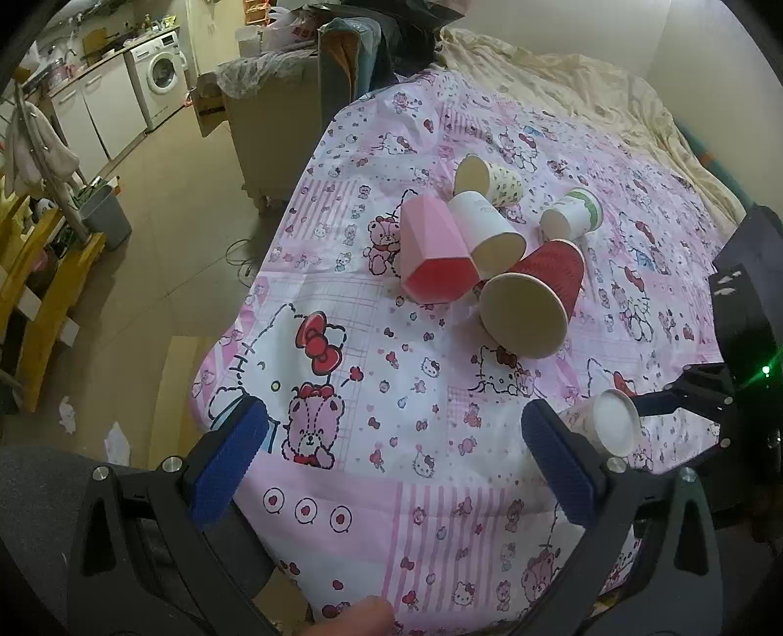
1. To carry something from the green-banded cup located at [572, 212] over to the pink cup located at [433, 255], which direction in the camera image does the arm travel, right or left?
Left.
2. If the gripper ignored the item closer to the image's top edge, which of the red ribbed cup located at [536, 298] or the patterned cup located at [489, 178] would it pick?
The red ribbed cup.
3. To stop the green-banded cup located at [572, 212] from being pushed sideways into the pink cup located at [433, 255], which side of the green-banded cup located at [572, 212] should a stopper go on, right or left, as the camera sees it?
Left.
